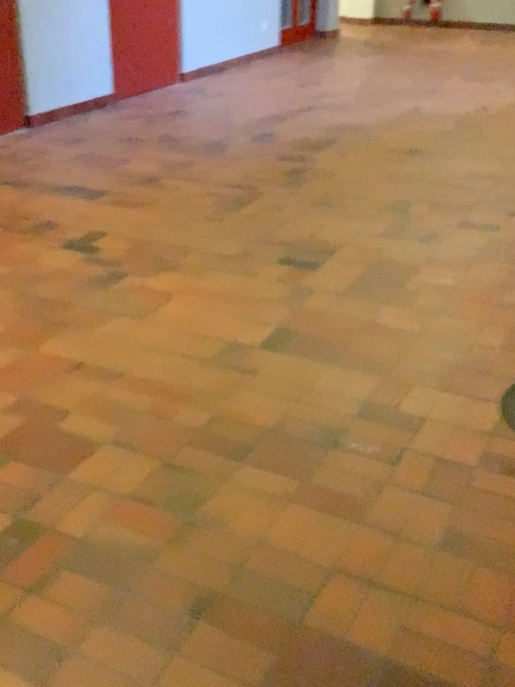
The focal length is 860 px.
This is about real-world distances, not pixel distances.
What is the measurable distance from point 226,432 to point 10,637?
0.99m

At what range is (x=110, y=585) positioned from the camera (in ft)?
6.67

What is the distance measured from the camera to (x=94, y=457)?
2.52 m

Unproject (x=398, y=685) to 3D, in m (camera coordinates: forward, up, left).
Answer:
(1.79, -0.71, -0.29)

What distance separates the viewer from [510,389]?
2.97 m

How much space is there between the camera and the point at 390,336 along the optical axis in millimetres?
3302

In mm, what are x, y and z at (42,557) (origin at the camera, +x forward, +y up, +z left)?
(2115, -532, 535)

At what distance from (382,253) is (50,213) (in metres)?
1.80

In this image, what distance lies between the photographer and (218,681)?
1.79m

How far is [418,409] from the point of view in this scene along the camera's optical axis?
2.83 meters

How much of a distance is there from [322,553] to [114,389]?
1042mm

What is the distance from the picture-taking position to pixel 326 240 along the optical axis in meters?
4.28

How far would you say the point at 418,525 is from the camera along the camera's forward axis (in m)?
2.28

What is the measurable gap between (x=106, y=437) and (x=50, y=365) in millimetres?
530

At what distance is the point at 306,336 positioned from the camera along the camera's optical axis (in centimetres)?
329

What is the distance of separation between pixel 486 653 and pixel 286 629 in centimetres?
43

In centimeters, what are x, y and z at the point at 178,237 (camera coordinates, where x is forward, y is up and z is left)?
(430, 53, 40)
